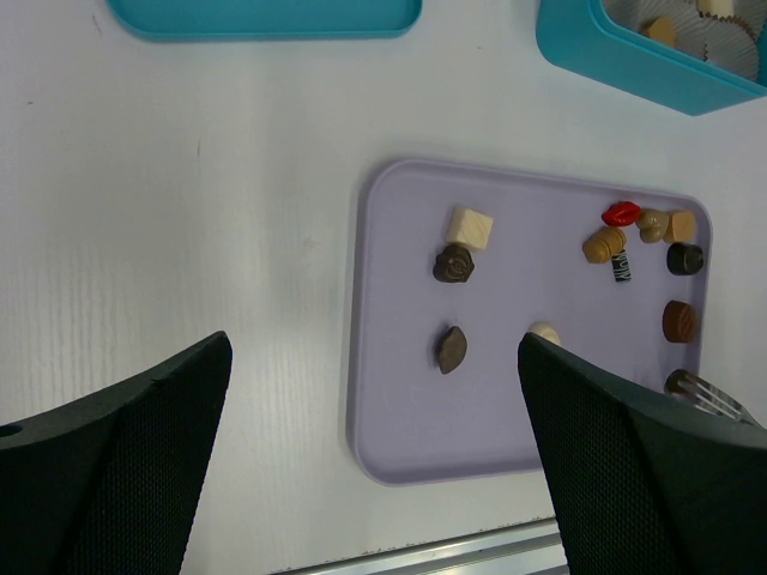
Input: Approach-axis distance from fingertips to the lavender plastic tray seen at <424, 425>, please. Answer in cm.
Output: about 5.7 cm
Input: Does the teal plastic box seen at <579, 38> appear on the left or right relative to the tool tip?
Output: right
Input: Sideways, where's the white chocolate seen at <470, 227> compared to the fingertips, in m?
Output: right 0.062 m
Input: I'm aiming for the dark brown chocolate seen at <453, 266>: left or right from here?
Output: right
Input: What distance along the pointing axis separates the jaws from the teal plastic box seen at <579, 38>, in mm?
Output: about 248 mm
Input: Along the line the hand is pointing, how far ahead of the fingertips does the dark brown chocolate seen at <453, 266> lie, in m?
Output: about 0.130 m
